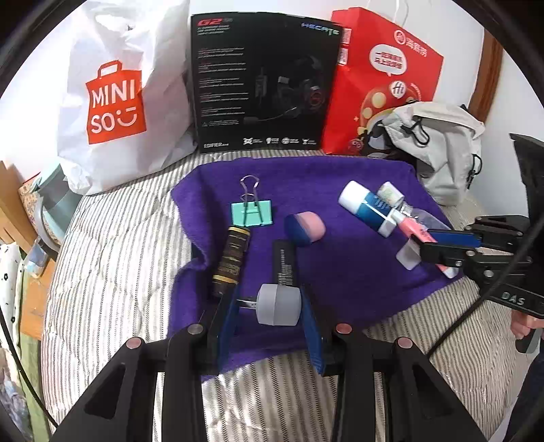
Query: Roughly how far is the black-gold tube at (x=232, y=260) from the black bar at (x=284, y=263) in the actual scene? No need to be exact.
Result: roughly 48 mm
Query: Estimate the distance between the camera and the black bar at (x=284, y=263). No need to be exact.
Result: roughly 190 mm
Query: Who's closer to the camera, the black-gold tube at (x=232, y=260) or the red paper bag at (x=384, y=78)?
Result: the black-gold tube
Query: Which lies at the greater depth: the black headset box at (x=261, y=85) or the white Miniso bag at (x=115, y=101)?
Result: the black headset box
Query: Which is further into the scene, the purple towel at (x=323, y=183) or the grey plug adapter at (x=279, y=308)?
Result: the purple towel
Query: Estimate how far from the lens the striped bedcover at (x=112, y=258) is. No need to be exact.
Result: roughly 195 mm
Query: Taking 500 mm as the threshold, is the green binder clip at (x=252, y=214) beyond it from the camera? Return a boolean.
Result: false
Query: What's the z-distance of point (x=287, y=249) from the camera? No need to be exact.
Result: roughly 200 mm
